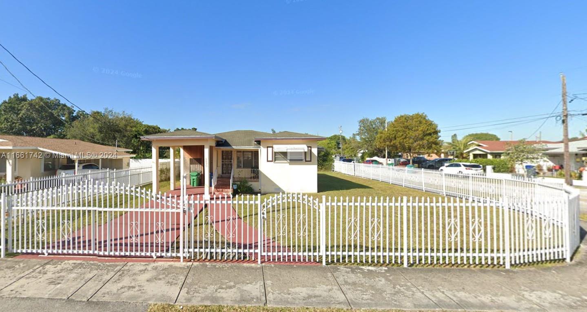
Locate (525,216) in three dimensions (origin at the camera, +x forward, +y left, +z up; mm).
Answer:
(4758, -4635, -1214)

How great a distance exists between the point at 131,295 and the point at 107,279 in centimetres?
91

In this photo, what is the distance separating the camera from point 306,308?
3.43 m

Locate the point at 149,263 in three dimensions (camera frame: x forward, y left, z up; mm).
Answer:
(4762, 2870, -2152)

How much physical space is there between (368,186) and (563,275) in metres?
13.3

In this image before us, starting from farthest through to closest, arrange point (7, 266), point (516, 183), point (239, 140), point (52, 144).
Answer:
point (52, 144) > point (239, 140) > point (516, 183) > point (7, 266)

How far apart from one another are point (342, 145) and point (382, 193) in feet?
150

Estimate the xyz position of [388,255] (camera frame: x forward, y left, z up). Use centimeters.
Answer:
(496, -198, -207)

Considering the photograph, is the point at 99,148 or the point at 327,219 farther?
the point at 99,148

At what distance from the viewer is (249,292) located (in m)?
3.81

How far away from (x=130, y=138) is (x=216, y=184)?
3485cm

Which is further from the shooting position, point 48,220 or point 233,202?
point 48,220

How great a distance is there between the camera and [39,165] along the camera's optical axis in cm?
1773

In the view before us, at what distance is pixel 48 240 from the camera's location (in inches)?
237

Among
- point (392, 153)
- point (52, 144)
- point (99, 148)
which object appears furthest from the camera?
point (392, 153)

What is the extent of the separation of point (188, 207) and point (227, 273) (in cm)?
173

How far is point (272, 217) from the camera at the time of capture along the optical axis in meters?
8.66

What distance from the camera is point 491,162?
96.1 feet

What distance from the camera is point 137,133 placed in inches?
1567

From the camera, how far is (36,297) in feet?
11.8

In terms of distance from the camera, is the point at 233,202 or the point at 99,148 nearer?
the point at 233,202

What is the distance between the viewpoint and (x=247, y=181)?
584 inches

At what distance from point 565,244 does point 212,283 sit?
23.6 ft
